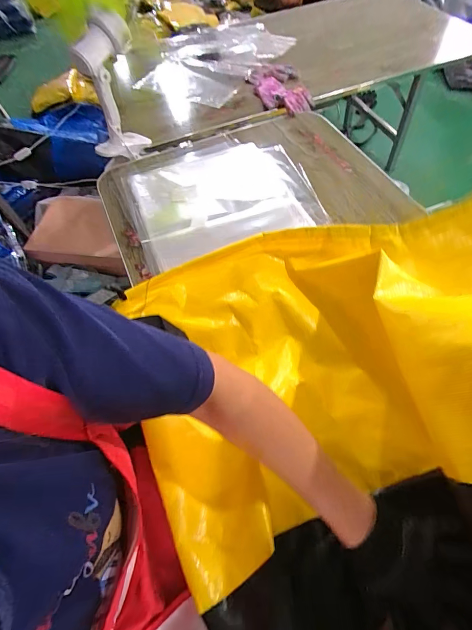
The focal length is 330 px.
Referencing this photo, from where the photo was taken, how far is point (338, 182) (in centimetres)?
74.9

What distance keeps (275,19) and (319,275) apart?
1.176m

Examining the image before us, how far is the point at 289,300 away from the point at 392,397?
21.3cm

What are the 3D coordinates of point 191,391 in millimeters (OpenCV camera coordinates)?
(-39, 69, 306)

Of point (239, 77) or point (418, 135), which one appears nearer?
point (239, 77)

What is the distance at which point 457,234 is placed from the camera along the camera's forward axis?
0.455 meters

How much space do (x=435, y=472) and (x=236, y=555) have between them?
0.256 metres

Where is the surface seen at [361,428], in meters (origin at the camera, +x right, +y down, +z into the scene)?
(0.174, 0.155, 0.447)

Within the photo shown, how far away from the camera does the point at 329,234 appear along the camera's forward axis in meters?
0.559

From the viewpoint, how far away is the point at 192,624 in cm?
39.5

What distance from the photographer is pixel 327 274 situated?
0.536 metres

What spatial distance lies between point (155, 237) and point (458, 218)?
1.710 ft

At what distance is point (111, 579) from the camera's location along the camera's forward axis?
27.2 cm

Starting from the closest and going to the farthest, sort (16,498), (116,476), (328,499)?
(16,498) < (116,476) < (328,499)

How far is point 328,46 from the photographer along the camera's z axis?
1.069 meters

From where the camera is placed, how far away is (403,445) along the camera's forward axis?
43.4cm

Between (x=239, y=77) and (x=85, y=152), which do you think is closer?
(x=239, y=77)

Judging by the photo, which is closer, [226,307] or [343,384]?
[343,384]

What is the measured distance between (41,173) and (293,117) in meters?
1.036

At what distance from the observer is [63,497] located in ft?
0.755

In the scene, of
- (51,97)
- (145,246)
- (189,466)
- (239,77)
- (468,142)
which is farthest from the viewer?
(51,97)

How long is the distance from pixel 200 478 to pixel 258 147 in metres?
0.754

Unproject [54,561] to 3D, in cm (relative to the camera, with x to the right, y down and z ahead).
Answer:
(-11.0, 15.1, 21.3)
